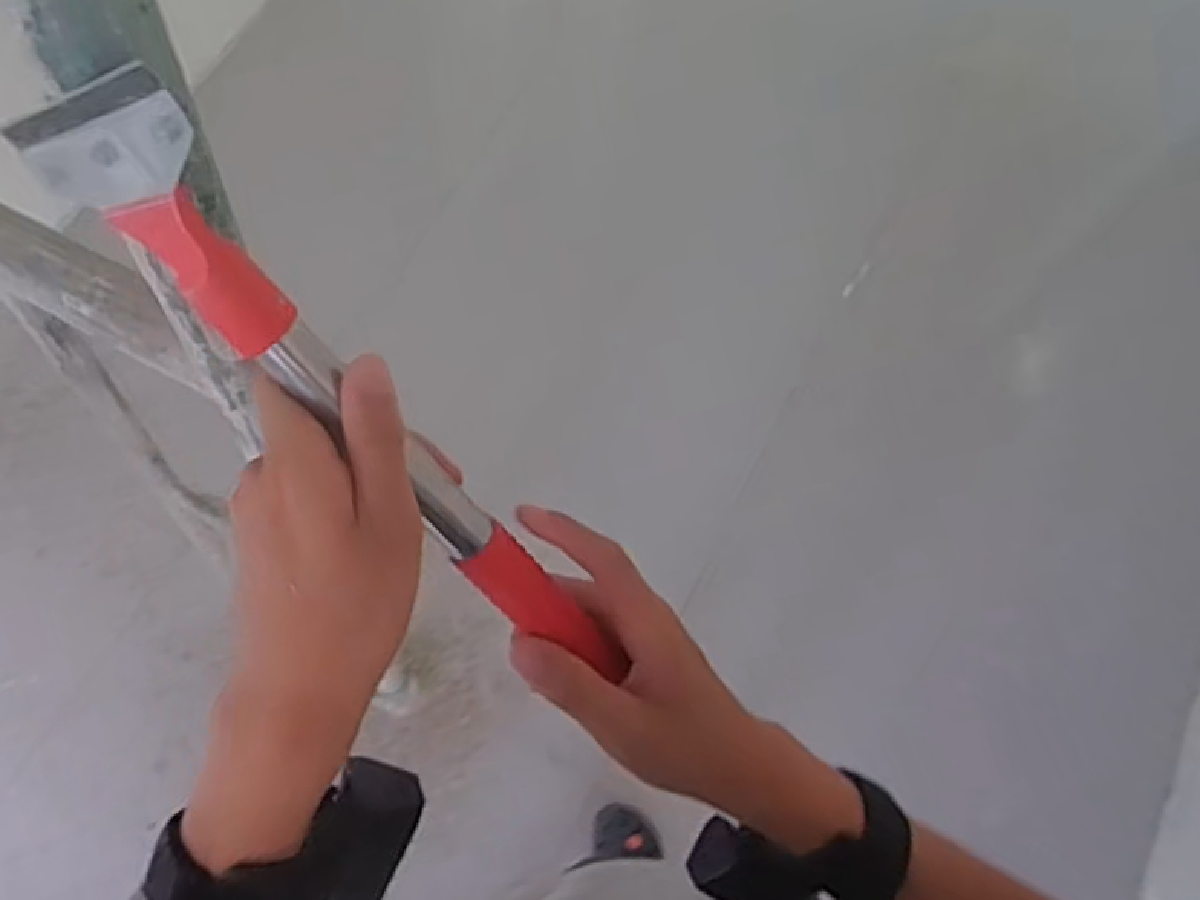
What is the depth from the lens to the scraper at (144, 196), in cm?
34.7
